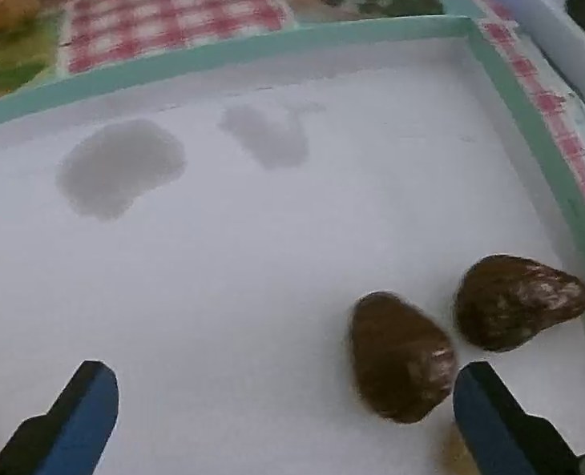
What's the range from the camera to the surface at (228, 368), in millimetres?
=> Its depth is about 168 mm.
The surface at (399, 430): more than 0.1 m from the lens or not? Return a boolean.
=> True
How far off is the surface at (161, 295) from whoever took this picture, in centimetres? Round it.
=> It's 18 cm away.
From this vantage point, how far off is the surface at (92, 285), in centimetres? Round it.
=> 18 cm.
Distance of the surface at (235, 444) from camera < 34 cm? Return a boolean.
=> True
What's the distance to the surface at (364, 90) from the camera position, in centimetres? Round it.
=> About 22 cm.
